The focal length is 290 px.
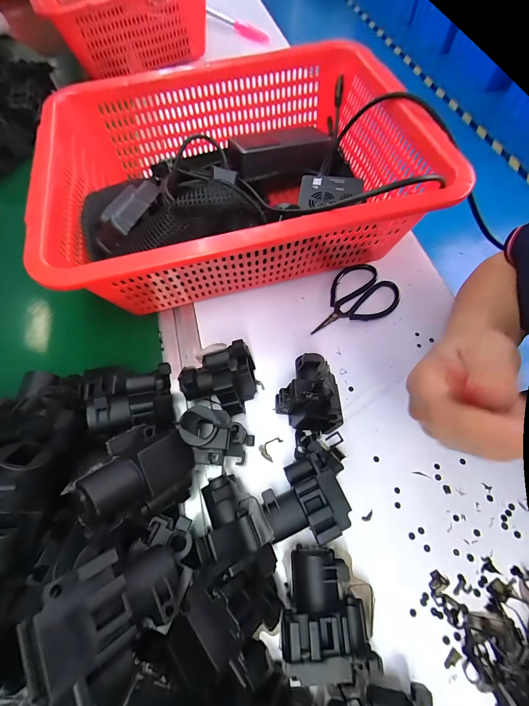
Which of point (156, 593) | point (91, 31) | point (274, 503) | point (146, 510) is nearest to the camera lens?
point (156, 593)

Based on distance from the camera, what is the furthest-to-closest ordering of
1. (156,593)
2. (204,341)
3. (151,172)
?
(151,172)
(204,341)
(156,593)

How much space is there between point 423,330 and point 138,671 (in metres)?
0.360

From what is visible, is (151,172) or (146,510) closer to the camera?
(146,510)

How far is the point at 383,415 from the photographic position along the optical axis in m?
0.288

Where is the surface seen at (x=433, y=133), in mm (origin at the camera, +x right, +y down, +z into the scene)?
(162, -210, 281)

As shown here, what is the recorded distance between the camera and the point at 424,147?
288 millimetres

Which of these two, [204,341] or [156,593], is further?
[204,341]

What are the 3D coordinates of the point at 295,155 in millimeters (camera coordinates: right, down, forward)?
(39, -248, 368)

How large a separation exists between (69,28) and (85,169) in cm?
34.9

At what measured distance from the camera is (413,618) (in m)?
0.225

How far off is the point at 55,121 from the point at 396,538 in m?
0.537

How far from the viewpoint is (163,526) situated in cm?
21.0

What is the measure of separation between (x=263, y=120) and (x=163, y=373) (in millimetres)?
364

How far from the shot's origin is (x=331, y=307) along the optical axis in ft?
1.128

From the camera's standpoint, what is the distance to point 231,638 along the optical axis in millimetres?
173

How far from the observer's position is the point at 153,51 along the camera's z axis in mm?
530

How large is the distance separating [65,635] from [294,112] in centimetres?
54.0

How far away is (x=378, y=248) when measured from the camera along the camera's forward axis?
32.5cm

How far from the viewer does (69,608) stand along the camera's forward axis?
139 millimetres

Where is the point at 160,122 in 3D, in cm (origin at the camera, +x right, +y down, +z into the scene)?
(-13.5, -29.8, 37.9)

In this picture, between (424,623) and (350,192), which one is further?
(350,192)

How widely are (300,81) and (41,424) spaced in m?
0.473
